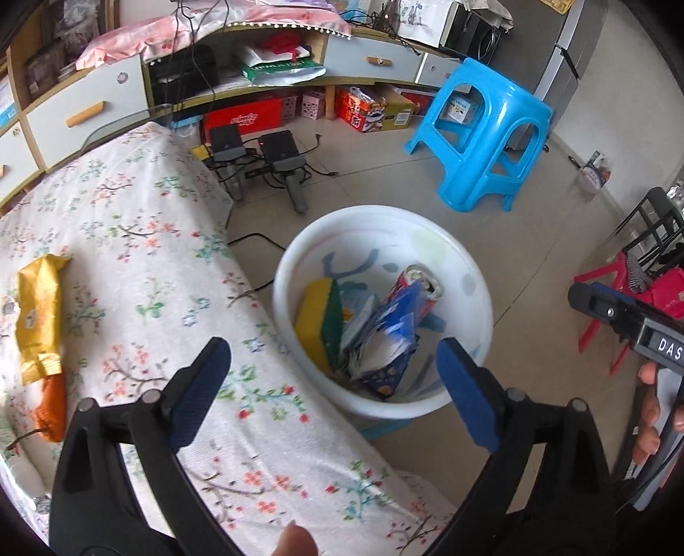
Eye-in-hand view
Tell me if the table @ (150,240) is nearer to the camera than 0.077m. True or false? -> False
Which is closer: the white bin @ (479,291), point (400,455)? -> The white bin @ (479,291)
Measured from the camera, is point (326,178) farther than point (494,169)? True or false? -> False
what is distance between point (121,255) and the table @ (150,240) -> 0.030m
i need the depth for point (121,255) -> 0.163m
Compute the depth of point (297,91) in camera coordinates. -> 0.840m
